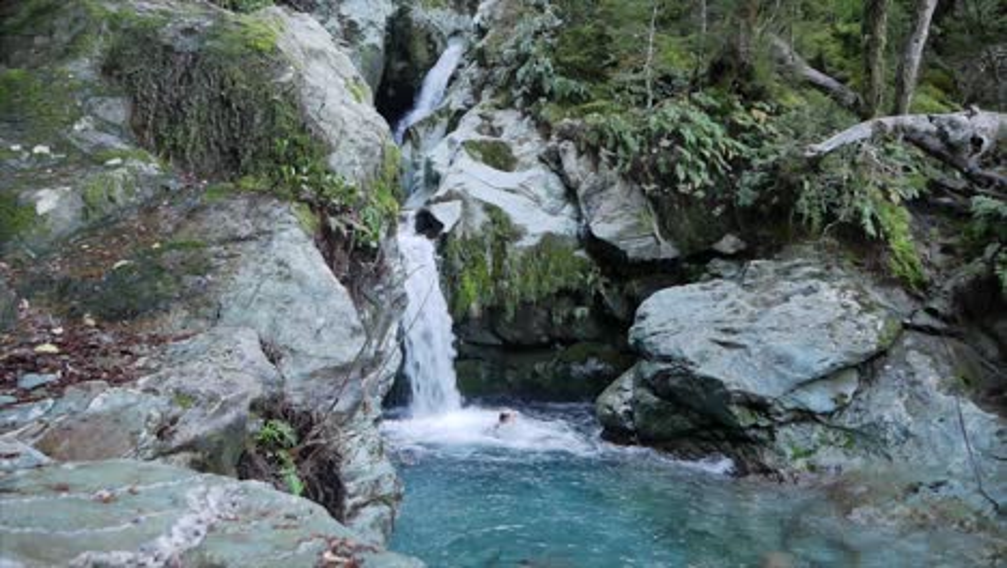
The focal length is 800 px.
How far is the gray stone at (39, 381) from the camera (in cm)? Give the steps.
Opposite edges: (17, 382), (58, 379)
Physical size ≈ 24.7 cm
Size in pixels = √((58 - 17)² + (382 - 379)²) = 41 px
Depth = focal length · physical size / size in pixels = 800 · 24.7 / 41 = 482.0 cm
